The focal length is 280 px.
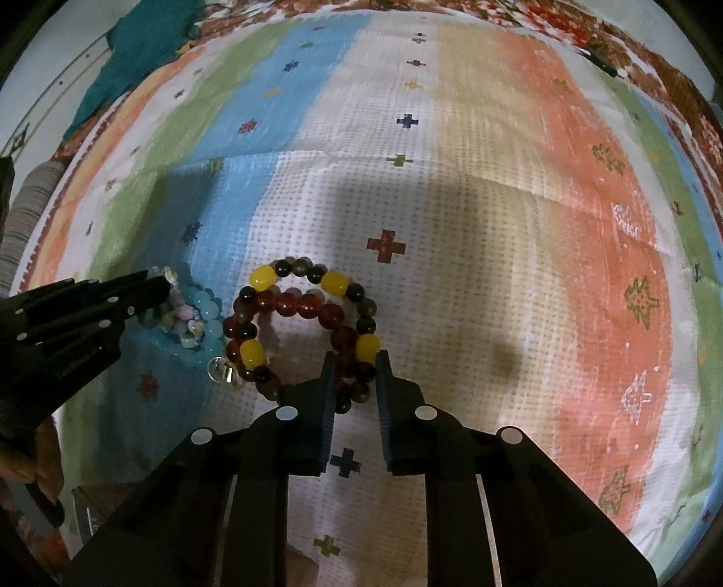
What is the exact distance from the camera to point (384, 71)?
0.20 metres

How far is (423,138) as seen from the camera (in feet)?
0.55

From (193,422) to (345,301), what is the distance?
0.12m

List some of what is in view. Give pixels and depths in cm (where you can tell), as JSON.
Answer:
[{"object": "dark red bead bracelet", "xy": [312, 307]}, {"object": "brown-and-yellow bead bracelet", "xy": [302, 275]}, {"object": "striped cloth", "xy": [452, 203], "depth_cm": 14.7}]

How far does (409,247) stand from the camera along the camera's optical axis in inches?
5.68

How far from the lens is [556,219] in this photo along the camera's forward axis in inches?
5.55

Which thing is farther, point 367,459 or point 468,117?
point 468,117

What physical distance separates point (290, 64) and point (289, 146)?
0.17 meters

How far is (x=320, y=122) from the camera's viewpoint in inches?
7.34

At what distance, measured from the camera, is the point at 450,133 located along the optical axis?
168 mm

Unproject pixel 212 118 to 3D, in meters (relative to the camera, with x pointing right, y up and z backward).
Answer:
(-0.155, 0.184, -0.217)

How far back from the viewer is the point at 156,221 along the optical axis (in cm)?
18.2

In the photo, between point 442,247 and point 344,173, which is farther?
point 344,173

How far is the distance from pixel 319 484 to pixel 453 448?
9.0 centimetres

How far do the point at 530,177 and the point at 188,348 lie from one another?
24.9 cm

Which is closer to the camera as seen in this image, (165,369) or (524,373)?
(524,373)

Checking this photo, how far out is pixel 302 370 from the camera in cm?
13.5

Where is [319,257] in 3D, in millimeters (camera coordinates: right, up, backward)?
(-22, 21, -149)
